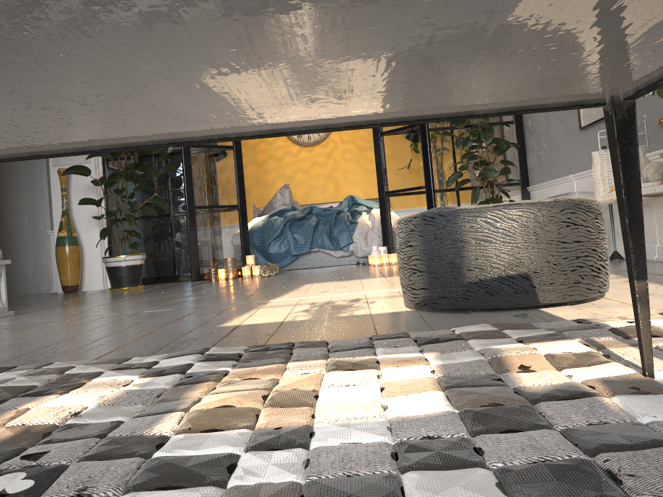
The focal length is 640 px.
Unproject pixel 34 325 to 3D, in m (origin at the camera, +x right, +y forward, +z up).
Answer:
(-1.35, 2.92, -0.35)

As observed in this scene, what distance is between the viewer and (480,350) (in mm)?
1327

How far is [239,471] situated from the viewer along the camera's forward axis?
75cm

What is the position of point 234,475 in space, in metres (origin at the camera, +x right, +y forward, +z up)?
(-0.11, 0.74, -0.26)

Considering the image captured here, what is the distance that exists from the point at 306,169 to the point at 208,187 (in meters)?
3.07

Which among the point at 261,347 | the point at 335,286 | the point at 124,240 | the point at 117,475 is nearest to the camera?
the point at 117,475

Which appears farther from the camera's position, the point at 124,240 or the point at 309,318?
the point at 124,240

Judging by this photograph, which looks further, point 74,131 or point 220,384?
point 220,384

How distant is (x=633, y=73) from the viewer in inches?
32.6

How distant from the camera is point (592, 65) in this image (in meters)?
0.76

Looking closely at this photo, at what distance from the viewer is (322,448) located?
81cm

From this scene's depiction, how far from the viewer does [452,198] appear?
596 centimetres

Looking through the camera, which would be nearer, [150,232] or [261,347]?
[261,347]

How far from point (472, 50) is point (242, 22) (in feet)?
0.86

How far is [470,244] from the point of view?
2.01 meters

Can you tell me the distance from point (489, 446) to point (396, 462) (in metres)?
0.11

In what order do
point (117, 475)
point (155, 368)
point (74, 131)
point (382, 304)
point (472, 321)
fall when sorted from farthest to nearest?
point (382, 304), point (472, 321), point (155, 368), point (74, 131), point (117, 475)

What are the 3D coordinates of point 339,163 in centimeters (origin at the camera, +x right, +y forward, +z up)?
(11, 863, 116)

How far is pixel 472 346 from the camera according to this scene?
139 centimetres

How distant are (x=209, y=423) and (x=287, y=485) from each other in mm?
304

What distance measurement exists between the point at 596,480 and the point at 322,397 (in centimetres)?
51

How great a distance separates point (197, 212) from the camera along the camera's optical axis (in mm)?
5637

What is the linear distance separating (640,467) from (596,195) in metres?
3.17
